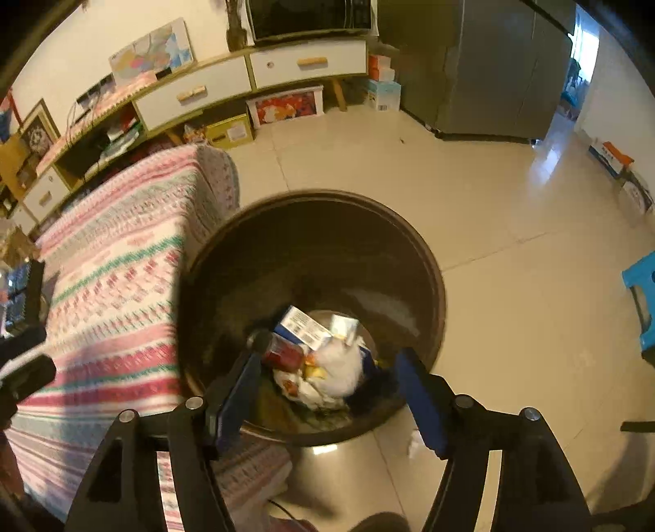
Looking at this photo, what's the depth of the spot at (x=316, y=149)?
80.7 cm
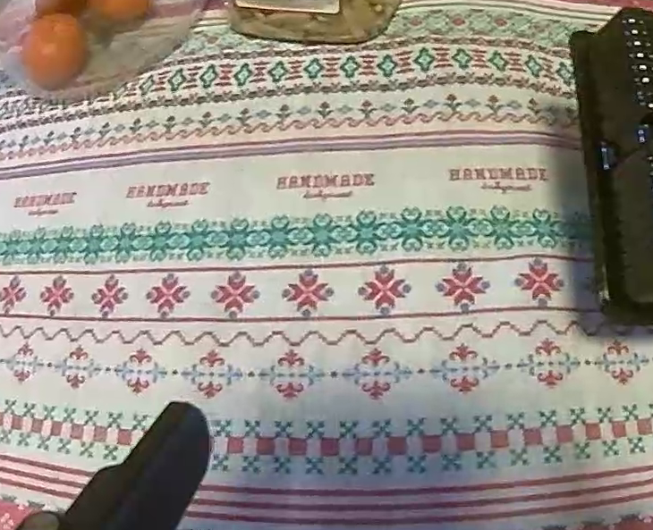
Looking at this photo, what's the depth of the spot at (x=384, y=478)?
16.8 cm
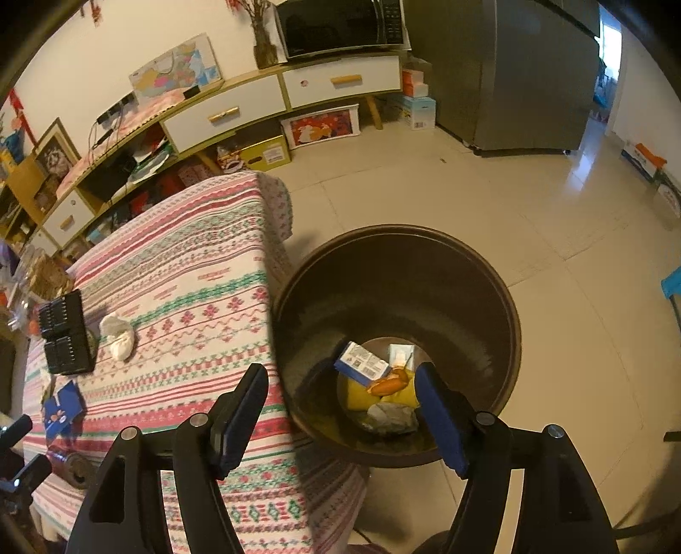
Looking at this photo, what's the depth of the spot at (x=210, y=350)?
22.2 cm
